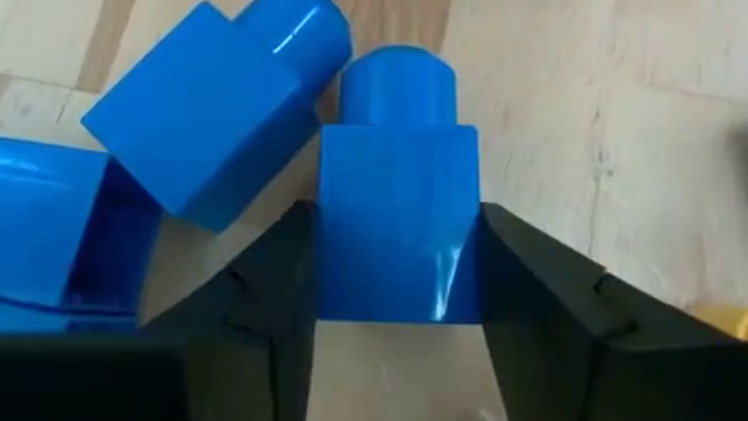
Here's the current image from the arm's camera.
* **physical length of the small blue plastic building block located at (398, 177):** 5.4 cm
* **the small blue plastic building block located at (398, 177) aperture needed:** 3.0 cm
